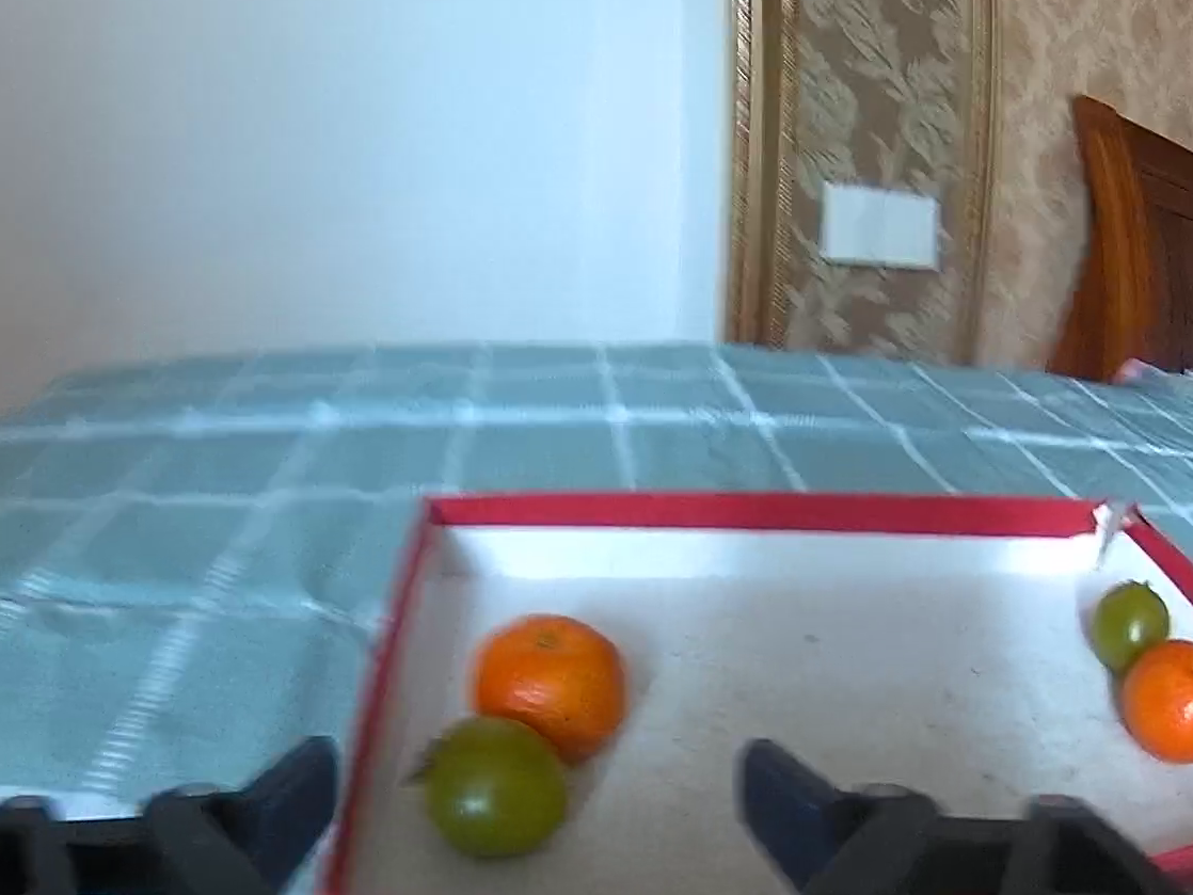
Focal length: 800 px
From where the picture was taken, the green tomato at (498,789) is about 17.8 centimetres away.
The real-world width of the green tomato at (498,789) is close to 3.4 centimetres.
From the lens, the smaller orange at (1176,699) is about 19.4 centimetres away.
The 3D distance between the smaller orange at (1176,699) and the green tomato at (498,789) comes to 21.7 centimetres.
